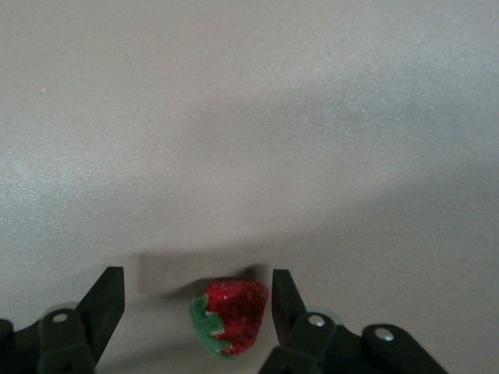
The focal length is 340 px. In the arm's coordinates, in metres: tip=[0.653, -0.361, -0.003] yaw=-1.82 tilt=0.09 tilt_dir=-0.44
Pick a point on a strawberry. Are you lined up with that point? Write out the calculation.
Strawberry: pixel (227, 316)
Where the gripper would land: (197, 295)
Gap right in the picture: about 0.013 m
Gap up in the picture: about 0.000 m
Picture right, in the arm's axes = (cos(yaw), sin(yaw)) = (cos(-1.82), sin(-1.82)) = (-0.247, -0.969)
Picture up, in the arm's axes = (-sin(yaw), cos(yaw)) = (0.969, -0.247)
Move = gap right * picture right + gap up * picture up = 0.013 * (-0.247, -0.969) + 0.000 * (0.969, -0.247) = (-0.003, -0.013) m
Goal = tip + move = (0.653, -0.361) + (-0.003, -0.013) = (0.650, -0.374) m
Distance to move = sqrt((-0.003)^2 + (-0.013)^2) = 0.013 m
Lined up (within 0.02 m)? 0.013 < 0.02, so yes
